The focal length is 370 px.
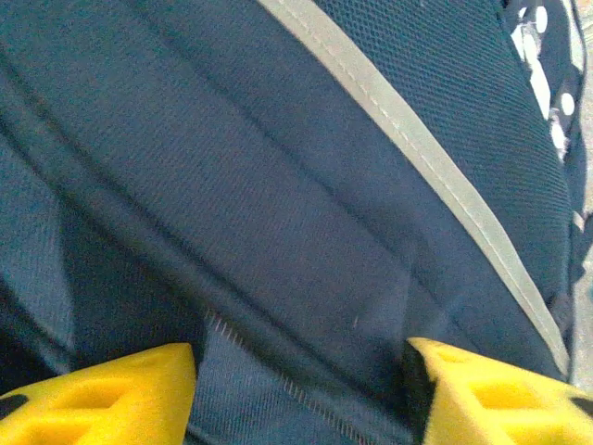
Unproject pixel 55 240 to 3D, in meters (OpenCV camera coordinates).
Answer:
(-0.052, 0.004, 0.079)

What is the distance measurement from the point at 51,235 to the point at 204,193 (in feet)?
0.11

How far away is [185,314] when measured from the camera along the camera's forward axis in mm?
89

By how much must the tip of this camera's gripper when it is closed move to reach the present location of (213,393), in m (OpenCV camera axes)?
(-0.022, 0.011, 0.003)

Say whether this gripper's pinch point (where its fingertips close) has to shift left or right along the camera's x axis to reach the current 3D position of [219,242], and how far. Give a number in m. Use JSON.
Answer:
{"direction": "left", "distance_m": 0.018}

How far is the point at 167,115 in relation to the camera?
0.260 feet

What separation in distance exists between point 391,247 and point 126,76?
8.0 cm

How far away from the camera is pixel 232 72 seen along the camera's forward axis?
8.5cm

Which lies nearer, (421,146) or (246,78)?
(246,78)

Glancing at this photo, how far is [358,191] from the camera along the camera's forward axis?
3.94 inches

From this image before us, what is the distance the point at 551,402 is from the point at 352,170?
0.212 feet

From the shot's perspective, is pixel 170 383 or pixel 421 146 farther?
pixel 421 146

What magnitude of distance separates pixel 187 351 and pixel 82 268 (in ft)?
0.10

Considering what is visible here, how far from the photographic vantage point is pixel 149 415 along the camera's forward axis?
0.230 ft

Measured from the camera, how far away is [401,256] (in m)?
0.11

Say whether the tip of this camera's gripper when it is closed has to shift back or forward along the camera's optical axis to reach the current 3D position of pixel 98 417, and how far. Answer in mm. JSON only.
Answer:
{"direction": "back", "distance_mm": 34}

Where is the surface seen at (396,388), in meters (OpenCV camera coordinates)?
(0.031, 0.050, 0.108)

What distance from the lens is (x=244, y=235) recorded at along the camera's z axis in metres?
0.09

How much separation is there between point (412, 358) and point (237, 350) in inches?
1.71

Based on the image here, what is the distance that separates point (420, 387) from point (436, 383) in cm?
1.1

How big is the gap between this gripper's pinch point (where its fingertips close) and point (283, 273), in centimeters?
2.2

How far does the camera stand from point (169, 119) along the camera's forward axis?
80 mm

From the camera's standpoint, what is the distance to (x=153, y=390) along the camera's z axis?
0.07 meters

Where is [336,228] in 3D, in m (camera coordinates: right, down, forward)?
(0.012, 0.001, 0.099)

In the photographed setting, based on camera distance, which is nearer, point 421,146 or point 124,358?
point 124,358
